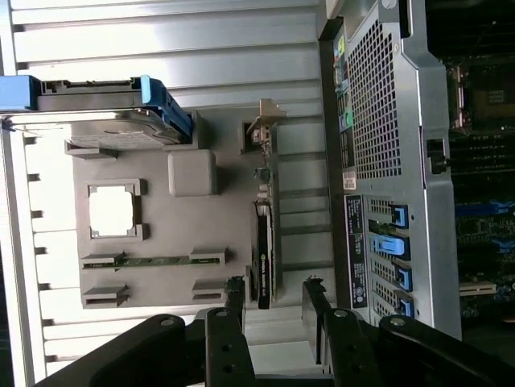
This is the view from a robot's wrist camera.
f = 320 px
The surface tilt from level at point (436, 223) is 1 degree.
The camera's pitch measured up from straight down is 1 degree.
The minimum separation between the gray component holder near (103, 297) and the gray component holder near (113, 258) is 2.3 centimetres.
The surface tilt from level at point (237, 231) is 1 degree.
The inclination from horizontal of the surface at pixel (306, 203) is 0 degrees.
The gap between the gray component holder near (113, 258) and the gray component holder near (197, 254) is 7.2 centimetres.
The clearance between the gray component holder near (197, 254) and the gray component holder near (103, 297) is 8.1 centimetres.
